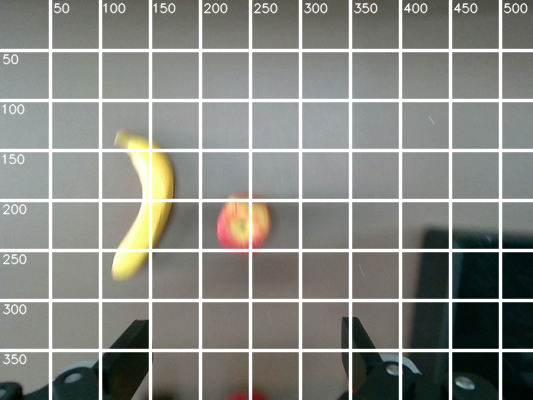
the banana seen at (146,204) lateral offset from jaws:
left by 148mm
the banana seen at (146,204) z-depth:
413mm
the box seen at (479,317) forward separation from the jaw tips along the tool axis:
203mm
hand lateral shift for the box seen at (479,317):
right by 255mm
